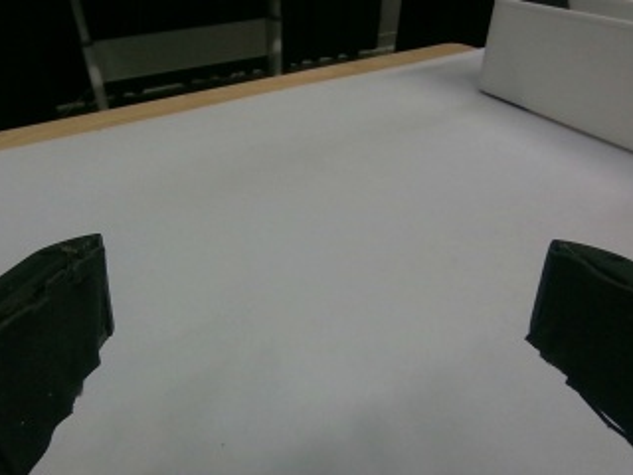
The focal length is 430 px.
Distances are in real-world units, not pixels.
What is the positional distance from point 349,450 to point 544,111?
397mm

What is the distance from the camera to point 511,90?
458mm

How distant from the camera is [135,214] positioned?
286 mm

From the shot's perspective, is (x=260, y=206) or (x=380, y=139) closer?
(x=260, y=206)

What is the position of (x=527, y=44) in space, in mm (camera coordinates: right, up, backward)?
(201, 185, -427)

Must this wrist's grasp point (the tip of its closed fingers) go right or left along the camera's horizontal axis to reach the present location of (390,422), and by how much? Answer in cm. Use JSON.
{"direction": "right", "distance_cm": 3.0}

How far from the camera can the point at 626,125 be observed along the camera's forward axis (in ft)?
1.254

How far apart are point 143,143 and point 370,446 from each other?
31.3cm

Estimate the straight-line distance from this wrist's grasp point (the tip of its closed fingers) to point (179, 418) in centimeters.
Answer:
10.8

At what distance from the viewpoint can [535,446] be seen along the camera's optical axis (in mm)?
177

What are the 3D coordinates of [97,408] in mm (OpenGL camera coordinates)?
(-93, -73, -176)

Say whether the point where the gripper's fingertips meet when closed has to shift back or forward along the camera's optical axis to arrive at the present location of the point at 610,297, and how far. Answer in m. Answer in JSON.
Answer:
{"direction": "back", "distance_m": 0.039}

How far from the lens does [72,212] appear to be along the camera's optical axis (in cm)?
28.5

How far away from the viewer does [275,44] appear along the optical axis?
1823 mm

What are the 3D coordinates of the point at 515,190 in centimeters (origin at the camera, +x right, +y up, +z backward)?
(14.7, 3.5, -33.1)

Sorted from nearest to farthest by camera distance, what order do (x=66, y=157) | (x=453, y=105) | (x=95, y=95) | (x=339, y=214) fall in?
1. (x=339, y=214)
2. (x=66, y=157)
3. (x=453, y=105)
4. (x=95, y=95)

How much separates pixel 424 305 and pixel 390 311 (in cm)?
1.9

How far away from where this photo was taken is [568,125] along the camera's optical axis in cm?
42.3

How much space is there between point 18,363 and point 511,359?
20.6 cm

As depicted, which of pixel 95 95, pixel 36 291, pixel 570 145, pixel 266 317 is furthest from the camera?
pixel 95 95

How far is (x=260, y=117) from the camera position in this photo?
0.420m

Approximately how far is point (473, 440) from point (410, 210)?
0.162 m

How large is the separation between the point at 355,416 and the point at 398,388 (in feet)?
0.080

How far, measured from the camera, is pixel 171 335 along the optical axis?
0.684 ft

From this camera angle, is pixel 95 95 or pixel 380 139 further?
pixel 95 95

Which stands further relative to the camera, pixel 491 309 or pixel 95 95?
pixel 95 95

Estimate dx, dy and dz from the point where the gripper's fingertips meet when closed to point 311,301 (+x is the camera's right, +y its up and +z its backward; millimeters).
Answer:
(-3, -27, -117)
